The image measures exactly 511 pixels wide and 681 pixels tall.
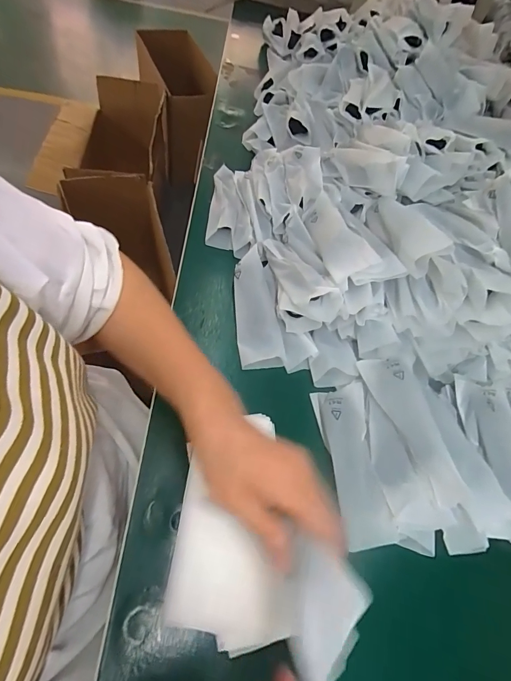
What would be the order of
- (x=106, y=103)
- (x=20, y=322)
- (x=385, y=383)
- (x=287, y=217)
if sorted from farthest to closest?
(x=106, y=103)
(x=287, y=217)
(x=385, y=383)
(x=20, y=322)

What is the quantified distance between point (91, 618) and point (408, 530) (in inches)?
11.80

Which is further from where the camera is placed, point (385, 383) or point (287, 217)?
point (287, 217)

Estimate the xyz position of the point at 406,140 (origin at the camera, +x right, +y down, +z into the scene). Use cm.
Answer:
(19.7, -26.2, 46.0)

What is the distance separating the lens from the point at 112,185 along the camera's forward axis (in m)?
1.054

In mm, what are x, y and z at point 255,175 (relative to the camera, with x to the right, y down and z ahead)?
(0, -252, 539)

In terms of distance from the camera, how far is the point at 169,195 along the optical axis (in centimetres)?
174.8

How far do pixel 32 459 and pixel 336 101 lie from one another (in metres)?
0.734

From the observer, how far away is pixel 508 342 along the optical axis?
0.429m

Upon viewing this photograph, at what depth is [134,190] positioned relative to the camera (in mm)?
1057

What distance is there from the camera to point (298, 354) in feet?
1.448

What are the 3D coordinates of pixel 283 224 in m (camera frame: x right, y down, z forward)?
(0.039, -0.163, 0.504)

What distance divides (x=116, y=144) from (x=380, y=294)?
129.5 cm

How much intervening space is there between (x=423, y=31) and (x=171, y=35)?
48.60 inches

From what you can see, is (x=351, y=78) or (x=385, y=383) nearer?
(x=385, y=383)

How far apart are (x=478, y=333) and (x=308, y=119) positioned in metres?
0.447

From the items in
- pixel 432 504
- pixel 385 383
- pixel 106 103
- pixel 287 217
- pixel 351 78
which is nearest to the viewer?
pixel 432 504

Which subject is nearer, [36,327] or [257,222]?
[36,327]

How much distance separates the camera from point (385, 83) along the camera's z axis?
580mm

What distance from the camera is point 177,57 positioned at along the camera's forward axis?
4.748 feet

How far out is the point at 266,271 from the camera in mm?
497

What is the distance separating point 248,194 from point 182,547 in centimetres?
44.6

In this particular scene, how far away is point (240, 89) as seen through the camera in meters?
0.753
